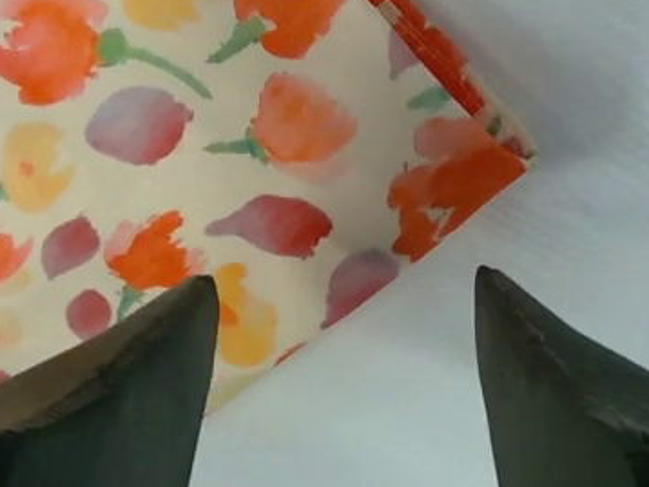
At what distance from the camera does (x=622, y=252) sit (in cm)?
17.0

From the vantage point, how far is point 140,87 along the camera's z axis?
0.170 m

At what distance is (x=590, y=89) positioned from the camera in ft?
0.489

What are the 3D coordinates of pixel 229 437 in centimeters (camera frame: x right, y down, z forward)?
(-3.4, 6.9, 26.4)

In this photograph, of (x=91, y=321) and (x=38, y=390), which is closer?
(x=38, y=390)

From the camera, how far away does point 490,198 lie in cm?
16.3

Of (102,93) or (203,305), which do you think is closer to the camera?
(203,305)

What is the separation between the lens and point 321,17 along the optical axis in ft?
0.487

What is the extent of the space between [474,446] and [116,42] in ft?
0.520

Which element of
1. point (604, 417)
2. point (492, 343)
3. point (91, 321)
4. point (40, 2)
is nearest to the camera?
point (604, 417)

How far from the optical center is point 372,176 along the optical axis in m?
0.168

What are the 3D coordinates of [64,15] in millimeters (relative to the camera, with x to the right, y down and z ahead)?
(-59, -52, 164)

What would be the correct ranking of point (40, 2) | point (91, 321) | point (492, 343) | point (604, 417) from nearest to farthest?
1. point (604, 417)
2. point (492, 343)
3. point (40, 2)
4. point (91, 321)

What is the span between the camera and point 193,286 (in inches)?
5.38

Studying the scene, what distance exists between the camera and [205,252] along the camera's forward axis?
191 millimetres

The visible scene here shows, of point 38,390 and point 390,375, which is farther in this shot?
point 390,375

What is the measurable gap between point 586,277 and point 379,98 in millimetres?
71

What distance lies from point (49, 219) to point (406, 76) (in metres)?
0.108

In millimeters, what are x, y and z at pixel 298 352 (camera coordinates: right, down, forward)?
(-8, 33, 226)

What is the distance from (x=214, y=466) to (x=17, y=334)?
0.307ft

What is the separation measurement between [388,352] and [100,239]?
0.088m

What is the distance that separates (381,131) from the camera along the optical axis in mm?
161
